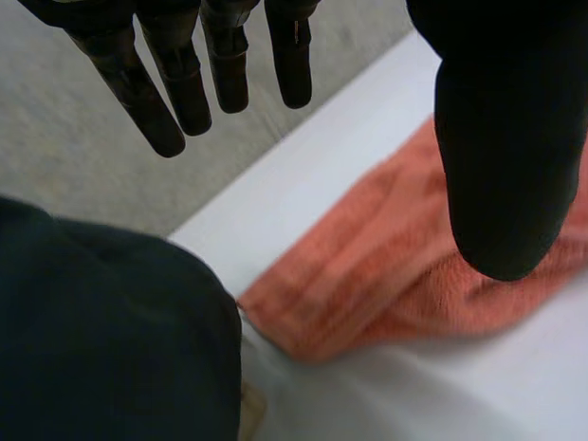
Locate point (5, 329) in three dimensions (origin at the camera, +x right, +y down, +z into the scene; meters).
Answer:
(-0.103, 0.039, 0.132)

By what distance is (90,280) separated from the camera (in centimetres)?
15.9

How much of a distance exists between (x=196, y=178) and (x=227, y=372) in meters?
0.431

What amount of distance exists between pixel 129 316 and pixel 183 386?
0.121 ft

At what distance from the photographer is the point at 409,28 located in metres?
0.723

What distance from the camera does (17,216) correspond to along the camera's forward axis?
0.163 meters

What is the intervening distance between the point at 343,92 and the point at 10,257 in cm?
57.6

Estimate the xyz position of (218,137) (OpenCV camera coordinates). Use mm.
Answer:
(-115, -126, 571)

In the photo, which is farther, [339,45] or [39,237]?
[339,45]

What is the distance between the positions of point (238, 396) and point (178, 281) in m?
0.067

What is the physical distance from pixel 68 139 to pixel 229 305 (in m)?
0.389

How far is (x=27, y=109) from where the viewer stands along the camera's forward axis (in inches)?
17.28

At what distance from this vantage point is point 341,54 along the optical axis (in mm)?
662

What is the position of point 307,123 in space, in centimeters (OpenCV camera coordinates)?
(2.3, -15.9, 61.2)

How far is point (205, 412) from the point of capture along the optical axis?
14.8 centimetres

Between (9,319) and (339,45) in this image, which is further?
(339,45)

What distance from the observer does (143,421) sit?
0.133 meters

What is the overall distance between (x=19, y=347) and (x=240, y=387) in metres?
0.092

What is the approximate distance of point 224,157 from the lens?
0.581 meters

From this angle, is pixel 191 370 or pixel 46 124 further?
pixel 46 124

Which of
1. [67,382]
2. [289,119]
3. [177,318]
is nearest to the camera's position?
[67,382]

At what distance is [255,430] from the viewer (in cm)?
19.2

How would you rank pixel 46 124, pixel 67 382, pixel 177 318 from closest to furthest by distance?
pixel 67 382
pixel 177 318
pixel 46 124
